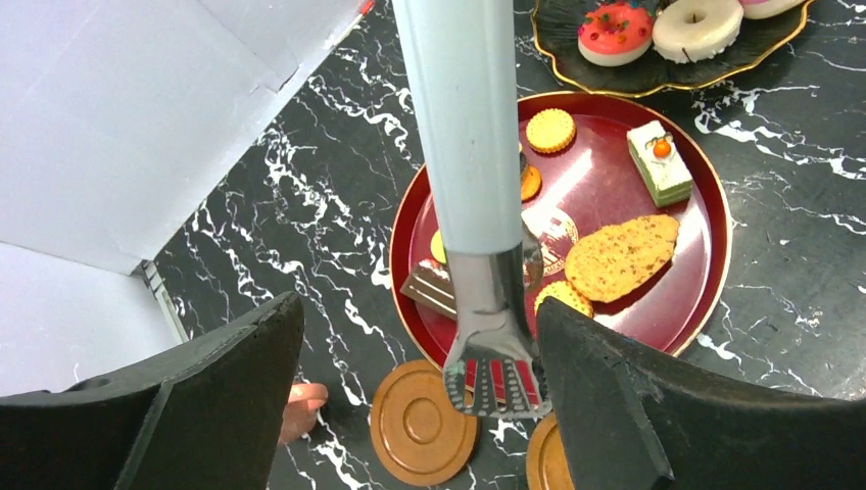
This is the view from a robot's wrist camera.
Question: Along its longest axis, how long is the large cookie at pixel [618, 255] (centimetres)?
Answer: 10 cm

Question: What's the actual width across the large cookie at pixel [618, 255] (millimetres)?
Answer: 57 mm

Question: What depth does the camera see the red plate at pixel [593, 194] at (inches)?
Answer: 16 in

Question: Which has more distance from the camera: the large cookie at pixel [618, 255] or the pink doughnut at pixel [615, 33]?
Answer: The pink doughnut

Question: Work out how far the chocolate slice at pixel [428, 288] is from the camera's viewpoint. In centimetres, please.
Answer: 42 cm

